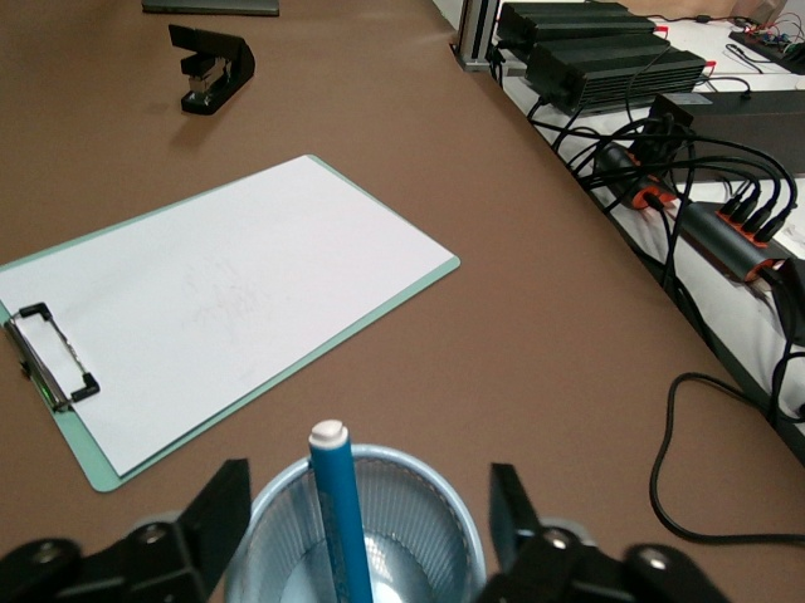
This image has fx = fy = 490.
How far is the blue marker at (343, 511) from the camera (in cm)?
18.5
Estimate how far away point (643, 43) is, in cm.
75.1
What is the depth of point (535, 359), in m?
0.36
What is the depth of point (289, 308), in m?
0.37
